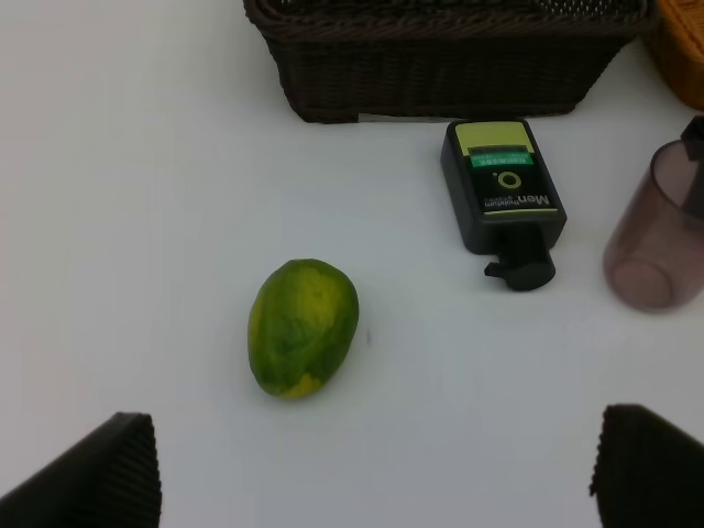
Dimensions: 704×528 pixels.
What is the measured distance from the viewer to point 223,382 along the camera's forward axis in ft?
1.29

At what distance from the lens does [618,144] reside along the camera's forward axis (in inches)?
21.33

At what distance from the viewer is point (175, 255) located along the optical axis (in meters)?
0.45

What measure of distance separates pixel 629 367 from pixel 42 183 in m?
0.41

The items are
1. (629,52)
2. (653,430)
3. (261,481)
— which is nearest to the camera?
(653,430)

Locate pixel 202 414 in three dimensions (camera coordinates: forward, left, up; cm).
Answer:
(38.2, 8.8, -8.3)

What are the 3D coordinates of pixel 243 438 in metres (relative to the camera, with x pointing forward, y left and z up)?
(0.375, 0.064, -0.095)

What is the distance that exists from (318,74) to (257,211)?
0.11 meters

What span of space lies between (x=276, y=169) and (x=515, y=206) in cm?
17.8

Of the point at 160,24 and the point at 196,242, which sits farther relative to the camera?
the point at 160,24

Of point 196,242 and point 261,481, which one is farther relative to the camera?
point 196,242

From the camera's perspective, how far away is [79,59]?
0.56 meters

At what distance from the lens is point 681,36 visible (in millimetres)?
544

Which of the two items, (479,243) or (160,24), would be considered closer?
(479,243)

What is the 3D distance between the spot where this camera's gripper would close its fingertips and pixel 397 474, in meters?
0.26

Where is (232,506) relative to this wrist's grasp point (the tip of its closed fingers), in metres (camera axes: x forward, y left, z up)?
(0.229, 0.069, -0.095)

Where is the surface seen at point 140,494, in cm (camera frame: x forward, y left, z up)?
(11.3, 3.7, -3.8)

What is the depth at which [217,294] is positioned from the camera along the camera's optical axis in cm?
43.0

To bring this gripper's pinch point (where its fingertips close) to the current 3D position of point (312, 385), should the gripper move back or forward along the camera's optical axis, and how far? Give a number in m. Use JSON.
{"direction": "forward", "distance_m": 0.241}

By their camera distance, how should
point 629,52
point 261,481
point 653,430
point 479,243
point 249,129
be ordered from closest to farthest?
point 653,430 → point 261,481 → point 479,243 → point 249,129 → point 629,52

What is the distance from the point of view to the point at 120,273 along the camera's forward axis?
434mm

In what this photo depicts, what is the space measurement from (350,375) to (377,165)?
0.18m

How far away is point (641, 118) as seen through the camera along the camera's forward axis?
1.844 feet

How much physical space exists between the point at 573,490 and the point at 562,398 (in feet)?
0.18

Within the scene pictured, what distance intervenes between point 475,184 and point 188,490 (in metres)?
0.26

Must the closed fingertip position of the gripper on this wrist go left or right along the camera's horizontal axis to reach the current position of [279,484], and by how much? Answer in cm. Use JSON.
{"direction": "left", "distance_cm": 4.5}

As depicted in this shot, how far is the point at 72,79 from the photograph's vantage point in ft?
1.77
